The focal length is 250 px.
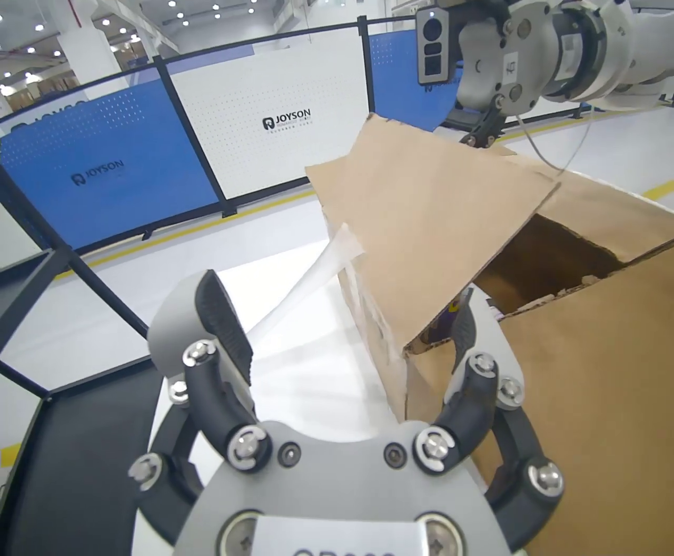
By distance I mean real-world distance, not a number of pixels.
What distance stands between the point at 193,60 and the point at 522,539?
2478 mm

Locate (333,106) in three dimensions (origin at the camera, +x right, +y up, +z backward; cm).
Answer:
(-6.5, 145.5, -208.6)

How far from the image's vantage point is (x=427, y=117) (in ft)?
7.610

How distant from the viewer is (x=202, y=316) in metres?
0.089

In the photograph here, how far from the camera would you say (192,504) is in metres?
0.060

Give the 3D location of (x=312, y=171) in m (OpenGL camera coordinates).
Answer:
(-0.043, 0.165, -0.386)

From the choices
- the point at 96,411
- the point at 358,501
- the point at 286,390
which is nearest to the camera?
the point at 358,501

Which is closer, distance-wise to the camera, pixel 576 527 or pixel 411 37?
pixel 576 527

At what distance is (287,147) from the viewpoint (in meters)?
2.173

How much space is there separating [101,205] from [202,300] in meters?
2.659

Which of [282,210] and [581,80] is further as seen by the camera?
[282,210]

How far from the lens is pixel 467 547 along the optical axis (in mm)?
44

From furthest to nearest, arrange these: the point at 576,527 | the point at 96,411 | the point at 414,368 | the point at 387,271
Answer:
the point at 96,411
the point at 387,271
the point at 414,368
the point at 576,527

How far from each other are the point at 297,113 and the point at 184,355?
7.945 feet

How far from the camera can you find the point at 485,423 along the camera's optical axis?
0.221 ft

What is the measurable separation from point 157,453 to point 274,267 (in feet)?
1.516

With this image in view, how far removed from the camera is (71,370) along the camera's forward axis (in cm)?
119.4

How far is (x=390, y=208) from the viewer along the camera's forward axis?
0.688 ft

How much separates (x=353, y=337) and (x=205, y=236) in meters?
2.081

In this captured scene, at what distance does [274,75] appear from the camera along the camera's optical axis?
1.830 m

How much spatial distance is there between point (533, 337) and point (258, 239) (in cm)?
191.2

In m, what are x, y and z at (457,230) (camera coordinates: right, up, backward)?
(0.069, 0.028, -0.148)

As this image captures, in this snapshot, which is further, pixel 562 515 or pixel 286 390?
pixel 286 390
